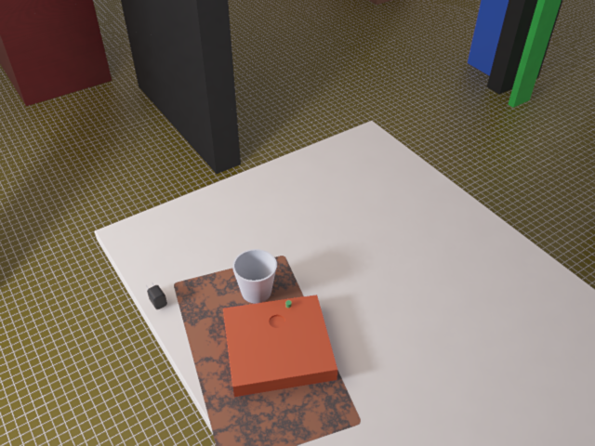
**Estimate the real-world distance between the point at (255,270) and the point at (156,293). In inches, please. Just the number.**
8

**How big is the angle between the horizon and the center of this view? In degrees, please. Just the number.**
44

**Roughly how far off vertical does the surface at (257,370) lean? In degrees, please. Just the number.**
90

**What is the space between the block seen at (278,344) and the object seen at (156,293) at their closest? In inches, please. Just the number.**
5

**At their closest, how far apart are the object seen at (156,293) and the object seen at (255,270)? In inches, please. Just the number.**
6

